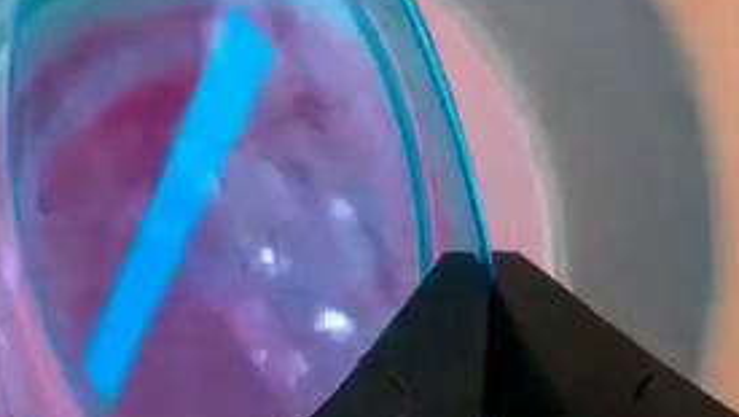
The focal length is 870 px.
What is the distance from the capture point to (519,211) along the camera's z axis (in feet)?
0.78

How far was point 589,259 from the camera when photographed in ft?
0.75

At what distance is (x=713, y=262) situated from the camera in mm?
217

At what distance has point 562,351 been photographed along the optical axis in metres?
0.08

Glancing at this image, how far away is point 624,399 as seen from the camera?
0.224 feet

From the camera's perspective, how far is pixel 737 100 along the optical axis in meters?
0.24

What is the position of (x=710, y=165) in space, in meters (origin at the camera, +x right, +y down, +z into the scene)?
(0.089, -0.011, 0.222)

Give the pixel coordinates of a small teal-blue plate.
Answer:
(213, 173)

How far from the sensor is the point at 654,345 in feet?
0.72

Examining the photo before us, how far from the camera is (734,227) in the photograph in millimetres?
235
